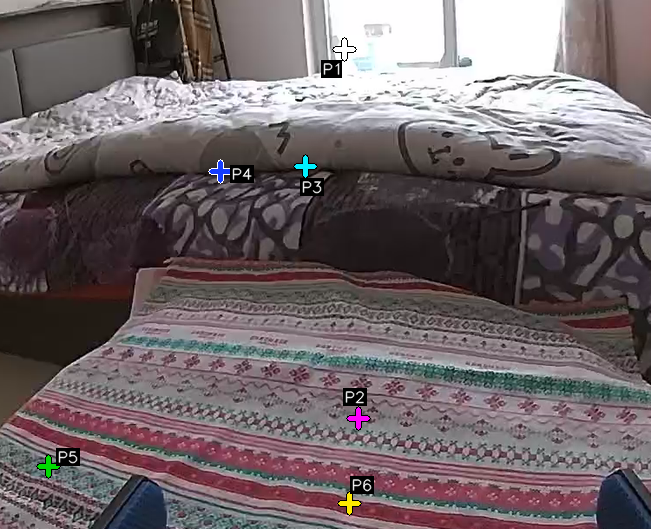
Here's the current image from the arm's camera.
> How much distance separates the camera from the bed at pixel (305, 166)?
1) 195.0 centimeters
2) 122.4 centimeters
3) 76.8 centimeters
3
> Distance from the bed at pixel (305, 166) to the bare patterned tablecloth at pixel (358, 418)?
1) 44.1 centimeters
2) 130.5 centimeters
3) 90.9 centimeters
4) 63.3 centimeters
1
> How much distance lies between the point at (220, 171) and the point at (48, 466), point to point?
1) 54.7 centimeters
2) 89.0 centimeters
1
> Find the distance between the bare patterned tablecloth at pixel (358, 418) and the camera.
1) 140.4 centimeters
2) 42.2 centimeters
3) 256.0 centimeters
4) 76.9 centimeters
2
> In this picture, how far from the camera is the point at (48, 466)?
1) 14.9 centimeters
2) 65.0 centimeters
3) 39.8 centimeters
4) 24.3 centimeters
3
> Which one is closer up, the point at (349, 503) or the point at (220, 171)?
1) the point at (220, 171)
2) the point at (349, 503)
2
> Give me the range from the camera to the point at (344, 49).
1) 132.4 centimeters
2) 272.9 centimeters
2
